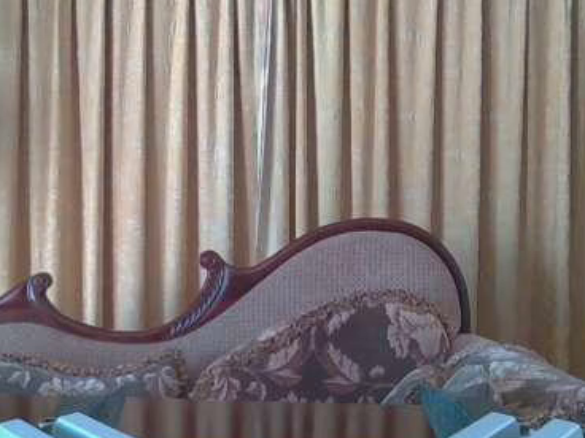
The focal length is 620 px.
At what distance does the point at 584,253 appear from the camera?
2.551m

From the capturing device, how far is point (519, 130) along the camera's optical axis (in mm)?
2559

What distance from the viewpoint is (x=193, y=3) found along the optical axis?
253.2 cm

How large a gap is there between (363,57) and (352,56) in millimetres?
45

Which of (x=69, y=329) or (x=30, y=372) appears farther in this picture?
(x=69, y=329)

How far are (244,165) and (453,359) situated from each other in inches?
47.28

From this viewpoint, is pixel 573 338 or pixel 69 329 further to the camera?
pixel 573 338

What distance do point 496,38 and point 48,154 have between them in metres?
1.862

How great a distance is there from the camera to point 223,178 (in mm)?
2474

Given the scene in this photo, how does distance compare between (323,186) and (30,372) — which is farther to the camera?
(323,186)

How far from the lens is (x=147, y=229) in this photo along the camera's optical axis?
2485mm

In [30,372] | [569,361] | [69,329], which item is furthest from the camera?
[569,361]

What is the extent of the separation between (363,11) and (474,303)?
49.43 inches

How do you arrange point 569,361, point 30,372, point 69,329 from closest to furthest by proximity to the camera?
point 30,372 → point 69,329 → point 569,361

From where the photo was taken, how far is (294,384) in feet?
5.422

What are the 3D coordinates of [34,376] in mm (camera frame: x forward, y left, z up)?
(1686, 732, -448)

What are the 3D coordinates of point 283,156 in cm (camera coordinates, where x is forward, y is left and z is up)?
(250.9, 3.9, 24.8)

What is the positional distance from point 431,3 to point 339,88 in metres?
0.493

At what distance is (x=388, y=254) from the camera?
6.361 ft

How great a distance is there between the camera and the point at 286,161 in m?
2.514

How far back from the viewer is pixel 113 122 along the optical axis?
2.502 meters

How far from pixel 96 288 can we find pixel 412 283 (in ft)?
4.259

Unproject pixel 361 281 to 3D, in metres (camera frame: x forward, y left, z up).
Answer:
(1.893, -0.206, -0.191)
